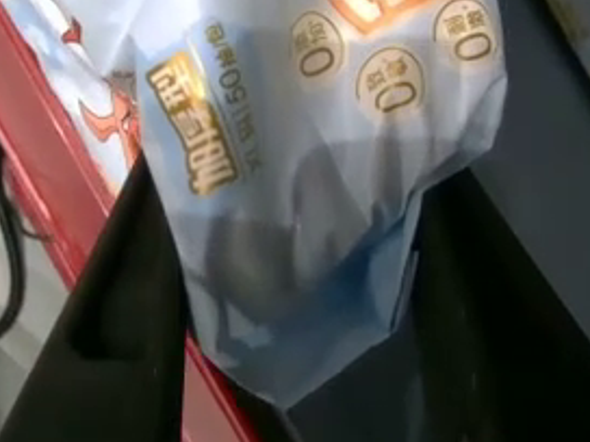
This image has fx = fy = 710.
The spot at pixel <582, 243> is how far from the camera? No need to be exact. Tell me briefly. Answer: 9 inches, roughly.
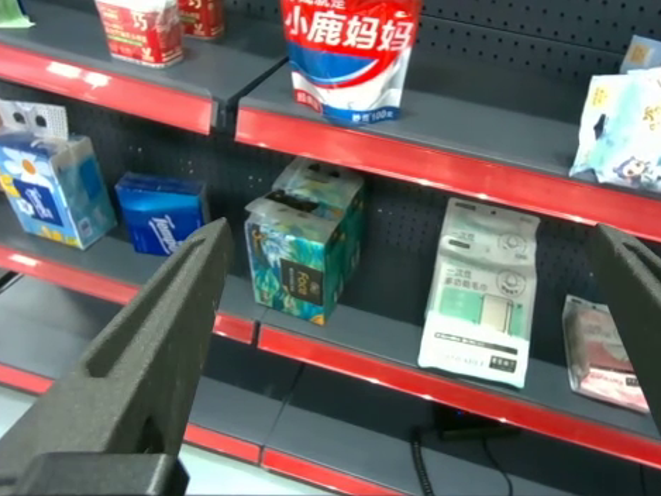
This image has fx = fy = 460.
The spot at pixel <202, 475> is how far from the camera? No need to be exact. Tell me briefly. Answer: 42 inches, roughly.
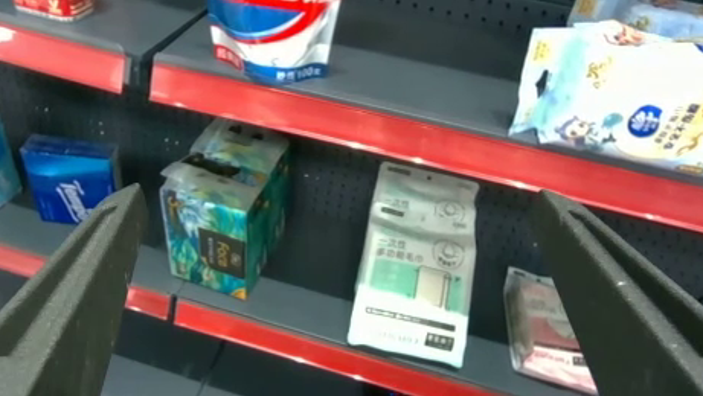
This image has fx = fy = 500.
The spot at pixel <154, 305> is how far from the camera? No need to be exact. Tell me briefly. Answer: 30 inches, roughly.
